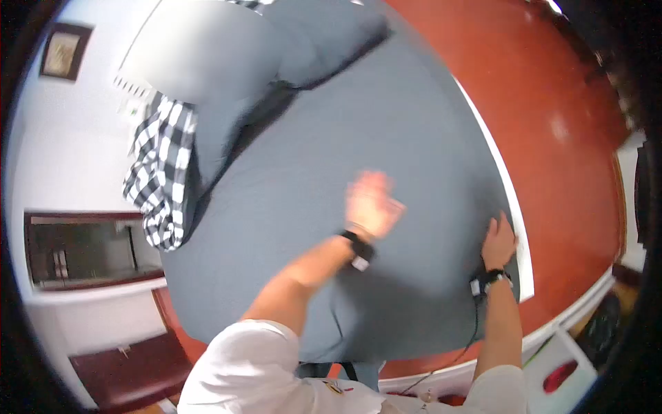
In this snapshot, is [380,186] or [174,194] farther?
[174,194]

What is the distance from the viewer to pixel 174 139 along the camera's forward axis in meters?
0.525

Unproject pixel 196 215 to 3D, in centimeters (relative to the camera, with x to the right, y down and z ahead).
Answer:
(-53.6, 7.9, 73.4)

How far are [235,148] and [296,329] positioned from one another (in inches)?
22.71

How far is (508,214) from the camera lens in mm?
424

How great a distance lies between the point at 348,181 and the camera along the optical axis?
51.4cm

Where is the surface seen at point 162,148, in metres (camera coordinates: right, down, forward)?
(-0.561, -0.160, 0.537)

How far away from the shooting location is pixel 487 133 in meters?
0.478

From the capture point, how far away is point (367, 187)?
480 millimetres

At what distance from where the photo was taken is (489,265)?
0.365 meters

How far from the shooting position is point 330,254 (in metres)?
0.368

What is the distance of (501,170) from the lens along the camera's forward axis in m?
0.454

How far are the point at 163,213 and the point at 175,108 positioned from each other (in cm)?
49.9

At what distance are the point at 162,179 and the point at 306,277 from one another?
62.2 cm

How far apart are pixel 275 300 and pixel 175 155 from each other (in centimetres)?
56.7

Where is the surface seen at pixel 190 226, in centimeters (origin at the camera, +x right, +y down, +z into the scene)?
(-58.2, 12.8, 74.7)

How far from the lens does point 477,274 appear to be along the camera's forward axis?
1.229 feet

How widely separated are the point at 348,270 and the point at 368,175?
22.3 centimetres

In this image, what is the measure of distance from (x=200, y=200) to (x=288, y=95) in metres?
0.512
